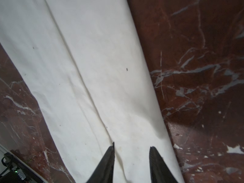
Would the cloth seen at (83, 63) remain out ahead of the end effector after it moves 3 cm forward? yes
wrist camera: gripper needs up or down to point at the cloth seen at (83, 63)? Answer in a sentence. As shown by the wrist cam, the gripper reaches the cloth seen at (83, 63) in aim by moving up.
Looking at the image, how far left or right of the fingertips is the cloth seen at (83, 63)? Answer in a sentence. Relative to the jaws, the side-to-side position of the cloth seen at (83, 63) is 5.3 cm to the left.
